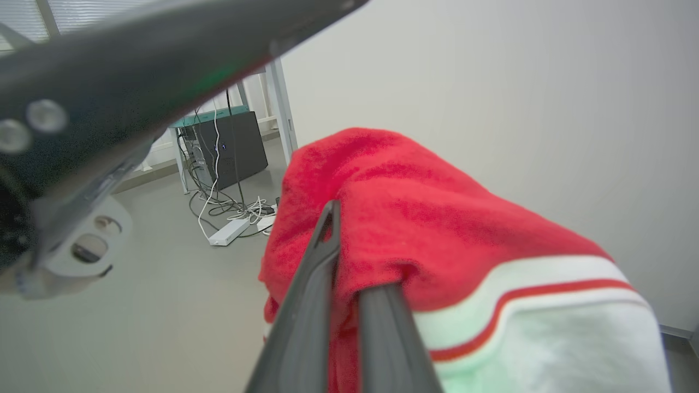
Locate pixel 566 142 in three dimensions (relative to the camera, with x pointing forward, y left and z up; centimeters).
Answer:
(48.4, -41.2, 10.0)

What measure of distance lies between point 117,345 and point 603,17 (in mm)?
1361

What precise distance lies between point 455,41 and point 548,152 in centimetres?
28.3

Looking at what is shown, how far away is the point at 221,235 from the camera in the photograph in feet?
4.022

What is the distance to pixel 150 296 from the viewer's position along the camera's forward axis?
0.954 metres

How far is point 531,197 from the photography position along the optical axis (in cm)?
55.5

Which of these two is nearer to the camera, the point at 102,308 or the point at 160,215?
the point at 102,308

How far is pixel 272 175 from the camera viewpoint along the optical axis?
2137 mm

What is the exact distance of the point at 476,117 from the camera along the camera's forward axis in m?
0.553

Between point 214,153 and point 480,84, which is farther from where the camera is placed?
point 214,153

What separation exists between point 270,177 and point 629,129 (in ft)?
6.507

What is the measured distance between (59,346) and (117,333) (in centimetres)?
18.9

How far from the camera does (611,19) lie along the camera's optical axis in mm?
385

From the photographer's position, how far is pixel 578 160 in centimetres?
48.5

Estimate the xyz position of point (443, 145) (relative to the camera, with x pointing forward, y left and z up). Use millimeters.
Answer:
(612, -225, 115)

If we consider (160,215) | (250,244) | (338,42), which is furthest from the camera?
(160,215)

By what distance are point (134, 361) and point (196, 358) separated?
0.188m

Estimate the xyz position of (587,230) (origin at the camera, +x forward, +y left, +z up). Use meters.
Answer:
(0.519, -0.488, -0.071)

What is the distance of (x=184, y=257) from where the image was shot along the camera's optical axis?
1154mm

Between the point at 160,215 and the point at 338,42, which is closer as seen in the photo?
the point at 338,42

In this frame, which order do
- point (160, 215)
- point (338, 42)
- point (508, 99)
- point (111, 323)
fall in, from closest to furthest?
point (508, 99) < point (338, 42) < point (111, 323) < point (160, 215)

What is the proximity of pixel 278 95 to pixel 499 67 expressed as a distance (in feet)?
1.947

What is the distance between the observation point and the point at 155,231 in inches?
56.94
